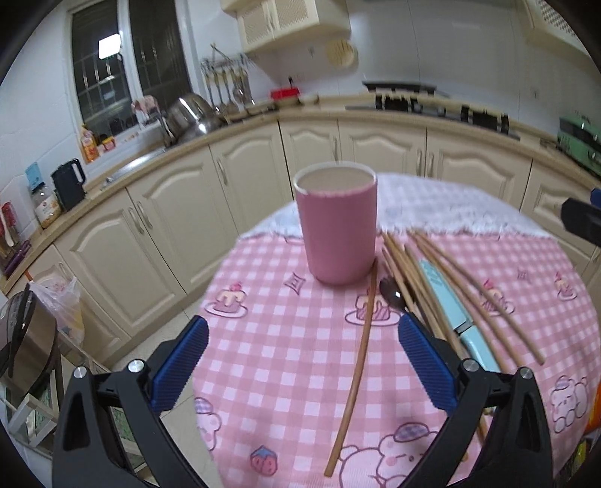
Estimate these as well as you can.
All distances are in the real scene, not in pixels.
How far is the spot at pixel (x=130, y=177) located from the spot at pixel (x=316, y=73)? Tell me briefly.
Around 143.9 centimeters, point to point.

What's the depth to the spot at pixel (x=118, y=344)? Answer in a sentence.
The camera is 88.3 centimeters from the spot at pixel (x=118, y=344).

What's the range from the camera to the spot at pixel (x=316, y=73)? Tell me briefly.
134.3 centimeters.

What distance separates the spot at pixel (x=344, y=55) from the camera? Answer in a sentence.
The camera is 109.1 centimeters from the spot at pixel (x=344, y=55).

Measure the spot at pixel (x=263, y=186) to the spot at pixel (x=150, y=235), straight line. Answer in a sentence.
The distance is about 67.4 centimeters.

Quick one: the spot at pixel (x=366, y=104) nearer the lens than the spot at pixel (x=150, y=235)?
No

